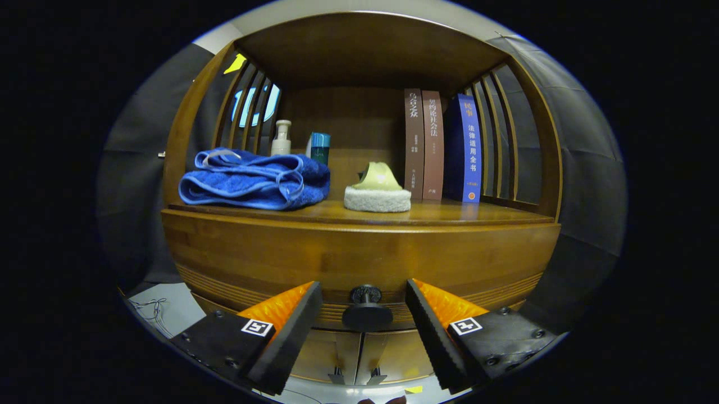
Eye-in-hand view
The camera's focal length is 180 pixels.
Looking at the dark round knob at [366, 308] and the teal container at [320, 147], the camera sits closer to the dark round knob.
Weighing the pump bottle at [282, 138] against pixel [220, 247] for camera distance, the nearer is pixel [220, 247].
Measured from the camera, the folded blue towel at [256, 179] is 0.16 metres away.
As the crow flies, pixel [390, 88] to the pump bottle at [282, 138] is 0.36 metres.
